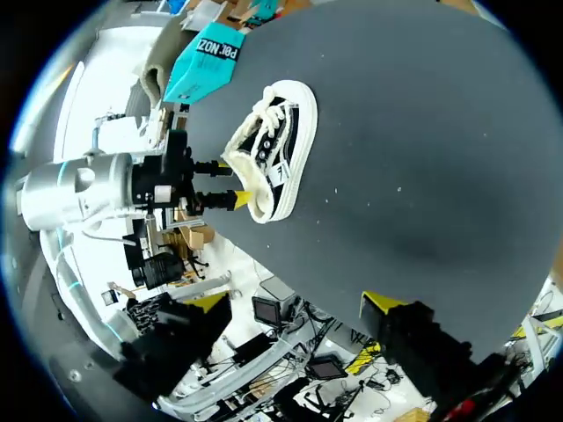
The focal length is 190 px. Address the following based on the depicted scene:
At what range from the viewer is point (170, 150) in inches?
7.20

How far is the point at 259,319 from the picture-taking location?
1155 millimetres

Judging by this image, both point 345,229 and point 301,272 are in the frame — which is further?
point 301,272

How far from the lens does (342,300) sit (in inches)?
11.57

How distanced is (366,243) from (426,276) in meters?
0.11

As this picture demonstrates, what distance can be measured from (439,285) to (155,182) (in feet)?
1.36

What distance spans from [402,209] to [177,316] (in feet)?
0.85

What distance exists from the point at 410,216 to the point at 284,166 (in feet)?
0.65

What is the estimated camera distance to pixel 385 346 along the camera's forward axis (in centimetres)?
6.6

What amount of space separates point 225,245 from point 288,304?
116.5 centimetres

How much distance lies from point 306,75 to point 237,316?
247.8 centimetres

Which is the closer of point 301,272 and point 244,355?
point 301,272

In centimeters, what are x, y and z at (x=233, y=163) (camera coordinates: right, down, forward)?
(-10.1, -10.2, 28.8)

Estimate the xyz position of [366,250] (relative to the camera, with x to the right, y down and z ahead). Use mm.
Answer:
(108, 38, 258)

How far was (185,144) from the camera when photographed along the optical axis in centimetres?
19.5

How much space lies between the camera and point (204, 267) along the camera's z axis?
2.51m

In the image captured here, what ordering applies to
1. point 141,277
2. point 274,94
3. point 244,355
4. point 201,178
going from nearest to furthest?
point 274,94 → point 201,178 → point 244,355 → point 141,277

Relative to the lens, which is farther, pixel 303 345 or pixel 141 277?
pixel 141 277

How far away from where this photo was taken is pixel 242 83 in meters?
0.38

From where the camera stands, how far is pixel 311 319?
112.0 cm

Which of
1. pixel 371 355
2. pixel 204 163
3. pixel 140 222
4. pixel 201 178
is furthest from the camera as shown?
pixel 140 222

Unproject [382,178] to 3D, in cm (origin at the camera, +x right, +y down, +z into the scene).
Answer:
(12.2, -6.4, 22.8)

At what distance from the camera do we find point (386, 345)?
0.07 metres
